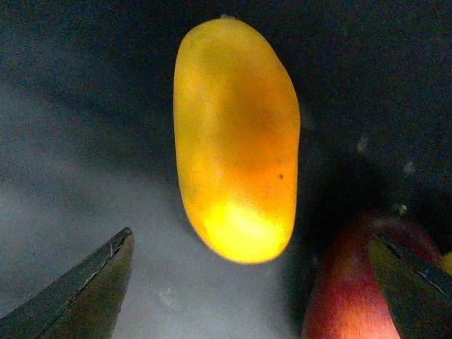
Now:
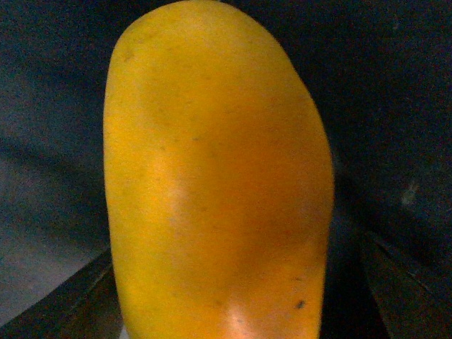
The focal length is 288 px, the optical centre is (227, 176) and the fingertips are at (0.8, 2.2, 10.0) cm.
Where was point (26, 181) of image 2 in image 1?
[104, 127]
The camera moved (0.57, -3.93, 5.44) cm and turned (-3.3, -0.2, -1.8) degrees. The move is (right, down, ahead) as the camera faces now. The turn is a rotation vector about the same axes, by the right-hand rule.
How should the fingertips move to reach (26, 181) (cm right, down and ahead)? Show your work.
Match in image 1: (104, 127)
Lens distortion: small
With the camera's turn undone = (104, 127) rotated by (3.3, 0.2, 1.8) degrees = (106, 106)
Parallax in x = 106 - 26 = 80 px
Pixels from centre = 106 - 227 = -121 px
Depth = (focal length * move right - pixels from centre * move ahead) / parallax = (288 * 0.57 - (-121) * 5.44) / 80 = (164.16 - (-658.24)) / 80 = 822.4 / 80 = 10.3 cm
Right of the camera = (x - centre x) * depth / focal length = (26 - 227) * 10.3 / 288 = -7.2 cm
Down from the camera = (y - centre y) * depth / focal length = (181 - 176) * 10.3 / 288 = 0.2 cm
From the fingertips = (right, down, depth) - fingertips = (-7.2, 0.2, 10.3) - (0.8, 2.2, 10.0) = (-8.0, -2.0, 0.3) cm
If I closed now, would that point be between the fingertips? no
